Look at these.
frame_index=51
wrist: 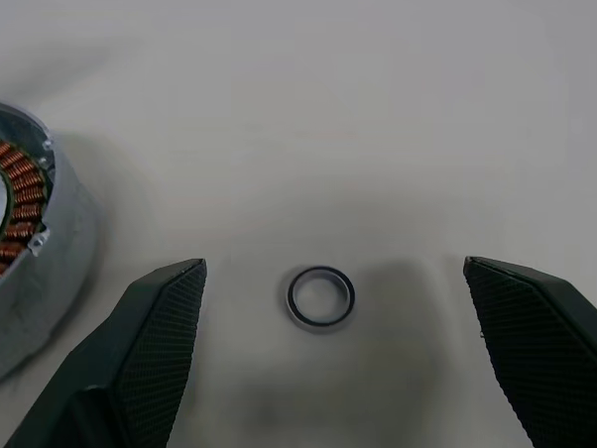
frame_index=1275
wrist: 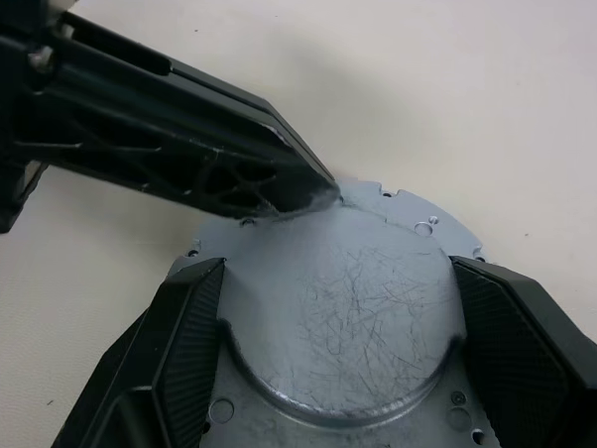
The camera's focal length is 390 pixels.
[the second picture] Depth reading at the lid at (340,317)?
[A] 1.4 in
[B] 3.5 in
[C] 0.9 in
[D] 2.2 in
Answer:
B
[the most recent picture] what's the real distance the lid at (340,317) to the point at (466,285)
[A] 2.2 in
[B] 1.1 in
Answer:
B
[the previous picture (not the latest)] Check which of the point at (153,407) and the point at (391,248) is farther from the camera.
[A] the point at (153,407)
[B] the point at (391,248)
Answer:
B
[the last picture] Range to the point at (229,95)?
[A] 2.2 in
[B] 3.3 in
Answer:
B
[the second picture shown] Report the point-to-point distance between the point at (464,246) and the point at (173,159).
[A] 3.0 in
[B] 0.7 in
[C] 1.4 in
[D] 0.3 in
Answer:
A
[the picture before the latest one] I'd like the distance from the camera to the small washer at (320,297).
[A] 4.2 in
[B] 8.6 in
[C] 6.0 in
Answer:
A
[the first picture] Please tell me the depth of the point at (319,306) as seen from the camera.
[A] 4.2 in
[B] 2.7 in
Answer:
A
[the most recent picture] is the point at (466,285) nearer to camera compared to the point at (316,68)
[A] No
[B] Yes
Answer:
B
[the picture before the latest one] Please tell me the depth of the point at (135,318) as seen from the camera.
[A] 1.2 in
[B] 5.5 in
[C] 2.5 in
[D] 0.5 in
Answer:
C
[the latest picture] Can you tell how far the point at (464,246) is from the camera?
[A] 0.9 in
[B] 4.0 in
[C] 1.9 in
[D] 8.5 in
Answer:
B
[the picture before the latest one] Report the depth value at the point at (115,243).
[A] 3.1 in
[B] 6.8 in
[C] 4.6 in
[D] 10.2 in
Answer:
C
